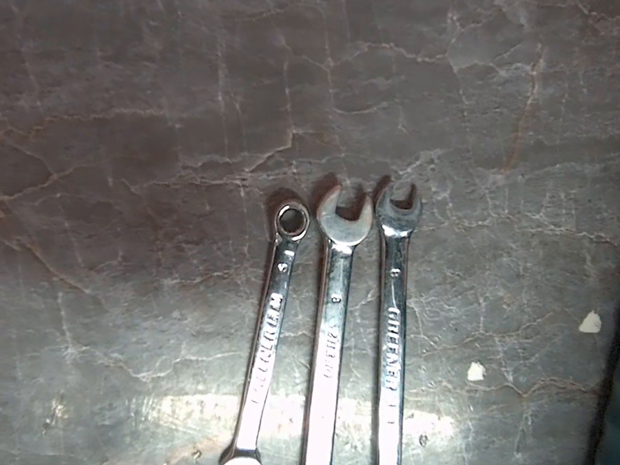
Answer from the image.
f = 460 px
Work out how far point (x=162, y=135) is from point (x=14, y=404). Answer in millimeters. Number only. 99
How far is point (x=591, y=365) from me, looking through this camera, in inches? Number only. 7.4
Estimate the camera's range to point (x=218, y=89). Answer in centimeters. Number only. 14.9
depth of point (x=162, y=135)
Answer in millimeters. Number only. 148
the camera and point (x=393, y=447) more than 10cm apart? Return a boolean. true
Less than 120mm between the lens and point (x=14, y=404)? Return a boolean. false
